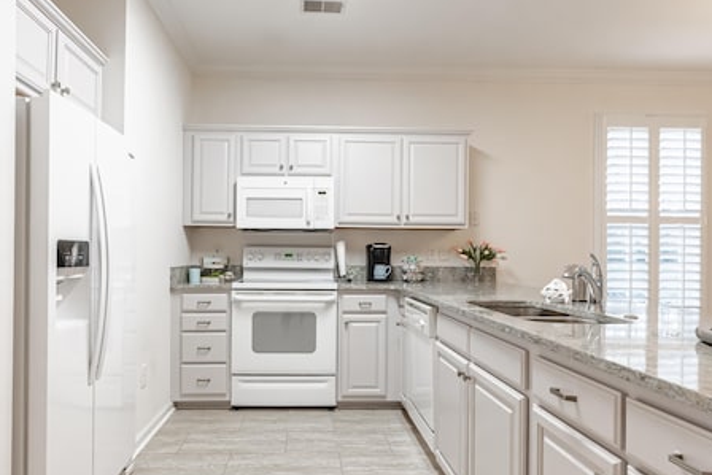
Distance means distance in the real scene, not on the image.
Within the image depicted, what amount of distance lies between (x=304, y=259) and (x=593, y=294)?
2606 millimetres

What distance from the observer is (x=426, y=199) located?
4648 millimetres

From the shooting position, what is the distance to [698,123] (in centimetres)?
523

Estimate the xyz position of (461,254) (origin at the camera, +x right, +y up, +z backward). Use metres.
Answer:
(0.89, -0.15, -4.98)

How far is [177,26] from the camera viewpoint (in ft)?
13.0

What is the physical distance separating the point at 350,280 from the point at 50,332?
308 cm

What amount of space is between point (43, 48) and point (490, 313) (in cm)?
212

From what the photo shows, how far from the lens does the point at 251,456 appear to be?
313 centimetres

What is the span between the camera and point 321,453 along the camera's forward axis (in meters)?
3.23

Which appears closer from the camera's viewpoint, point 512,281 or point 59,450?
point 59,450

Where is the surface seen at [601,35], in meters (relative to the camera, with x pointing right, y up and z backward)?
(1.75, 1.44, -4.34)

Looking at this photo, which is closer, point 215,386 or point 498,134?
point 215,386

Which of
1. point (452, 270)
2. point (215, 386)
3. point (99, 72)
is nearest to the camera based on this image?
point (99, 72)

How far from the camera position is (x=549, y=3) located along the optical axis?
3790mm

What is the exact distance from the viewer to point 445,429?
9.05 ft

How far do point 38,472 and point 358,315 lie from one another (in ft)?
8.75

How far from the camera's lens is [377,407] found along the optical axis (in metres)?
4.28

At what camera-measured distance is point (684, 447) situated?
1062 mm

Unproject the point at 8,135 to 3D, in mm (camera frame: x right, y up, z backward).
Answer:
(-1090, 319, -1755)

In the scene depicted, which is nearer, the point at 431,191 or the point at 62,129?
the point at 62,129

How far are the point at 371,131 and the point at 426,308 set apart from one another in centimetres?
185

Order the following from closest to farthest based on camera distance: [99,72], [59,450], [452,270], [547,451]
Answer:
1. [547,451]
2. [59,450]
3. [99,72]
4. [452,270]

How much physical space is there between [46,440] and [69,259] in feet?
2.03
